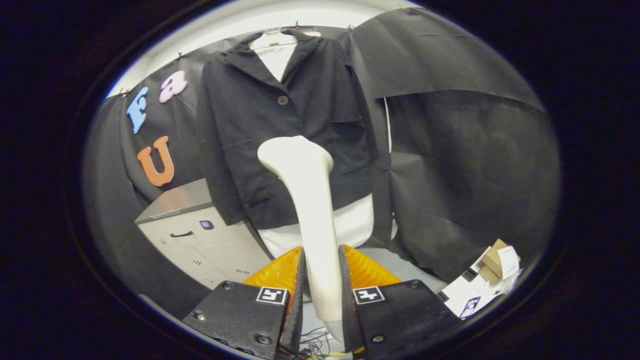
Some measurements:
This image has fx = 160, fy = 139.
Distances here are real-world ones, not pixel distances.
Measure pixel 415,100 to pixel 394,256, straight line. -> 53.2 in
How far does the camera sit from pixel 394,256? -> 46.1 in
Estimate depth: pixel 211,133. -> 10.7 in
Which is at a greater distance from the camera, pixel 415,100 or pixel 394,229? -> pixel 394,229
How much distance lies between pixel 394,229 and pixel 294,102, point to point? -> 50.5 in
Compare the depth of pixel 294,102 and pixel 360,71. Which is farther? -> pixel 360,71
